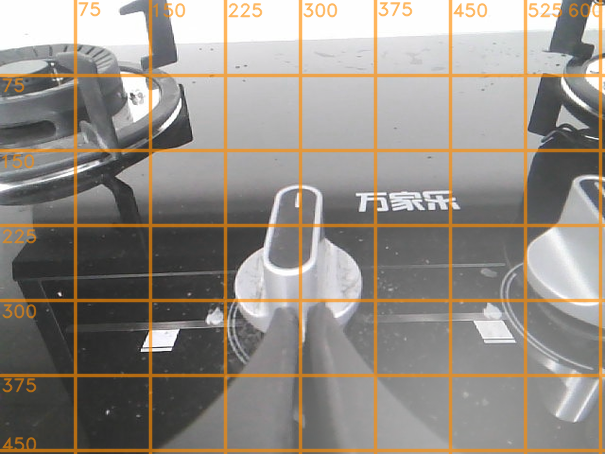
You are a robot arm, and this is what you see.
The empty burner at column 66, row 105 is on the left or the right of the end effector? Left
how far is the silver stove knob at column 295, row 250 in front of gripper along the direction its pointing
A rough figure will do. 3 cm
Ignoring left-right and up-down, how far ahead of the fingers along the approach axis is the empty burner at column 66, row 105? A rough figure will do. 19 cm
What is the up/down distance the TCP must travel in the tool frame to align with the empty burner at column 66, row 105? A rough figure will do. Up: 3 cm
